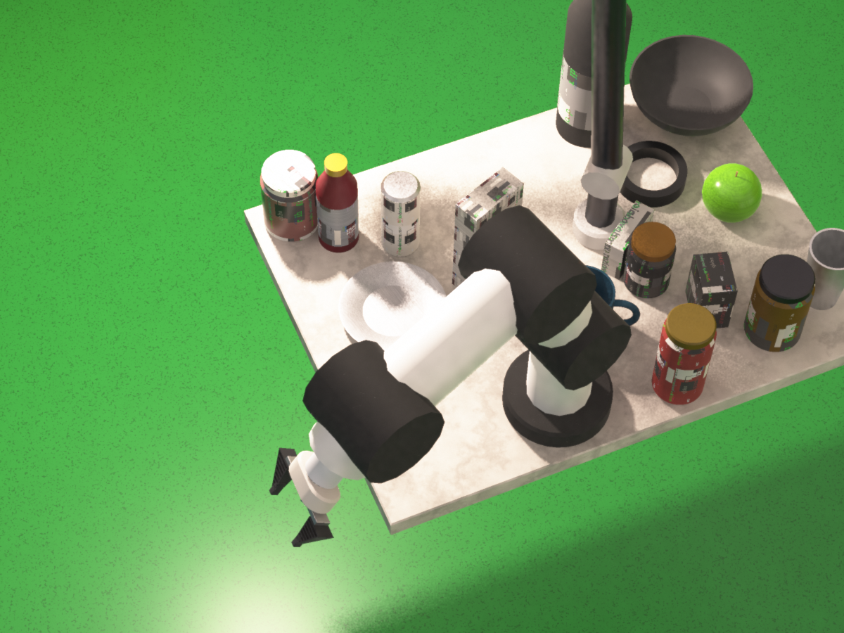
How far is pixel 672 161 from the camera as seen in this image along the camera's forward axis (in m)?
2.794

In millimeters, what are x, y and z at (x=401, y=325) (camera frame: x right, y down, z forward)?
(-28, 13, 2649)

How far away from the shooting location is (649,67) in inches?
113.08

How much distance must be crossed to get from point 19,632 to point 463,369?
133.1 cm

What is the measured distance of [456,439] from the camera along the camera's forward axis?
8.390 ft

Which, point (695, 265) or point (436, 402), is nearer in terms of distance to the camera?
point (436, 402)

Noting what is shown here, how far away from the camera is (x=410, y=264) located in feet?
8.827

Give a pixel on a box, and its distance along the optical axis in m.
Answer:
(712,285), 2.588 m

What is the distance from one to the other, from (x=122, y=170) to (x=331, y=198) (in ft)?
4.020

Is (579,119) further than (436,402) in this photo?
Yes

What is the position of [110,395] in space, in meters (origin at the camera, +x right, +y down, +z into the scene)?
(-0.552, 0.140, 3.476)

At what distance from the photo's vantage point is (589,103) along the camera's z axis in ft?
8.998

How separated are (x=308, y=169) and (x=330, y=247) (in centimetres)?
12.2

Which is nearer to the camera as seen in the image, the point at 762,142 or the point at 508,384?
the point at 508,384

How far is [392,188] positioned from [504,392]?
0.313 metres

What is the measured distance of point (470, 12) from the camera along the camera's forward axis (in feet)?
13.069

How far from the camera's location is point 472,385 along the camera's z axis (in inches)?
102.48

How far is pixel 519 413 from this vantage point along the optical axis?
2.540 metres
